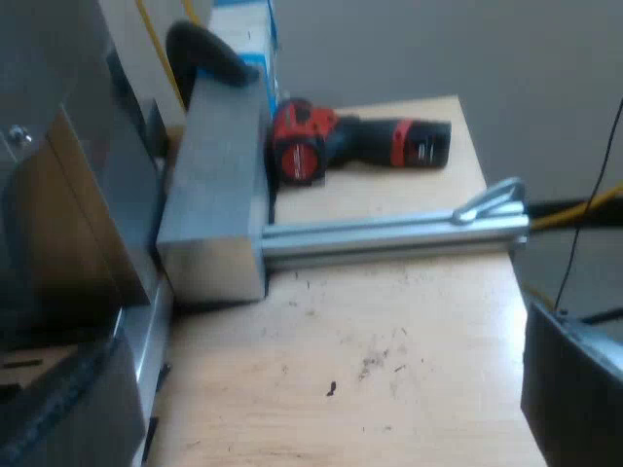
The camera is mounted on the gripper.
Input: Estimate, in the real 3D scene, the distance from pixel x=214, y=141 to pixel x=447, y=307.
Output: 10.8 inches
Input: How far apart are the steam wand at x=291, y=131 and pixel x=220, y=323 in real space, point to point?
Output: steam wand not visible
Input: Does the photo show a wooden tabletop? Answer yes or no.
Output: yes
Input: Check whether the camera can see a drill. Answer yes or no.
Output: yes
